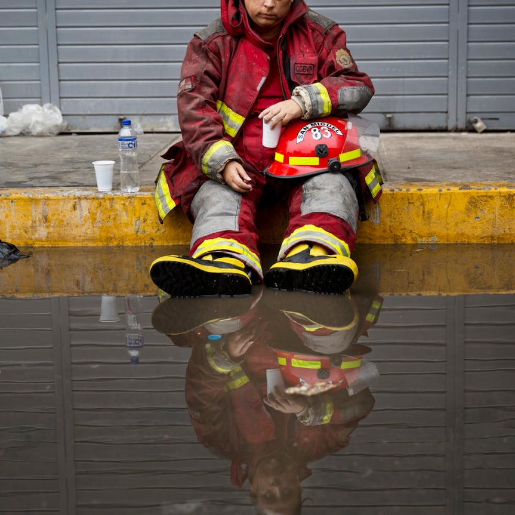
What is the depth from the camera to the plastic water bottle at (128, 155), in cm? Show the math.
Edges: (126, 118), (130, 192)
Physical size parallel to the image plane ≈ 39.8 cm
Apparent size = √((130 − 126)² + (192 − 118)²) = 74 px
Focal length ≈ 870 px
Depth = focal length × physical size / apparent size = 870 × 39.8 / 74 = 467.9 cm
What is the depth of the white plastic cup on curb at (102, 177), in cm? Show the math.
Edges: (103, 160), (103, 191)
Physical size parallel to the image plane ≈ 16.8 cm
Apparent size = 191 − 160 = 31 px
Depth = focal length × physical size / apparent size = 870 × 16.8 / 31 = 471.5 cm
